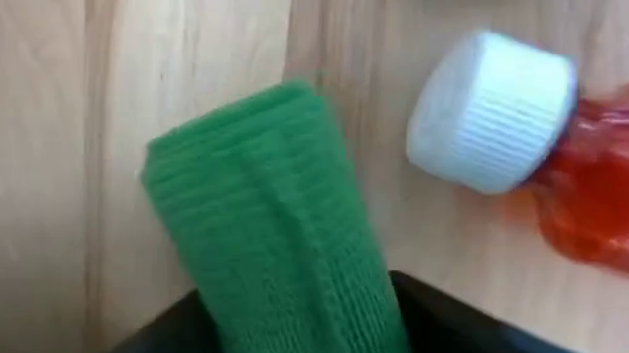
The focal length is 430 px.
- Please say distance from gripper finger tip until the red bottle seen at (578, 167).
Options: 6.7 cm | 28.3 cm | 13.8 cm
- 6.7 cm
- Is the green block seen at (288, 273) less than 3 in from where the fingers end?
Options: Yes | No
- Yes
